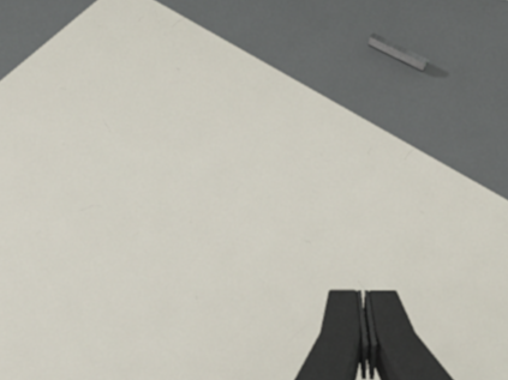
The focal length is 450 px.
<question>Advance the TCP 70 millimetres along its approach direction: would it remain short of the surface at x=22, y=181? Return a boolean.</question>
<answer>true</answer>
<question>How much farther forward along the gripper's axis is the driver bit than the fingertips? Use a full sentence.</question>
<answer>Ignoring sideways offset, the driver bit is ahead of the fingertips along the tool axis by 228 millimetres.</answer>
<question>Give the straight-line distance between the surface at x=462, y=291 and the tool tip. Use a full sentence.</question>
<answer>The separation between the fingertips and the surface at x=462, y=291 measures 151 millimetres.</answer>
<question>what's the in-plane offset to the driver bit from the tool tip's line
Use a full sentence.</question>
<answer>Aiming the tool tip at the driver bit without moving forward requires 39 millimetres to the right and 50 millimetres up.</answer>
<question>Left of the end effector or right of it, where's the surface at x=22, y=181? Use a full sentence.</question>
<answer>To grasp the surface at x=22, y=181, the jaws have to slide left.</answer>
